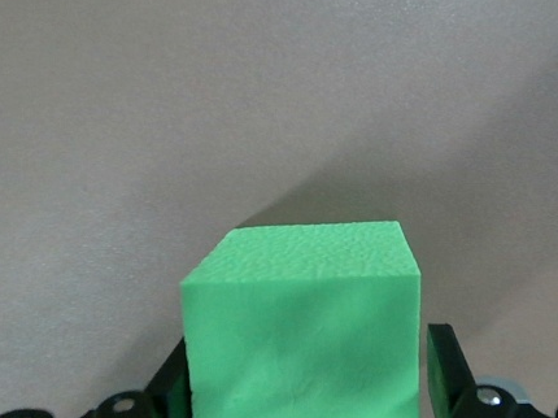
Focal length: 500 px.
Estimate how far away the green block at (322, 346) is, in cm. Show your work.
Physical size ≈ 5.8 cm
Edges: (187, 346), (418, 346)
Apparent size = 418 - 187 = 231 px
Depth = focal length · physical size / apparent size = 500 · 5.8 / 231 = 12.6 cm
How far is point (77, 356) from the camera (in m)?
0.19
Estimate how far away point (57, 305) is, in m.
0.18
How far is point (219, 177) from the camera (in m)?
0.18
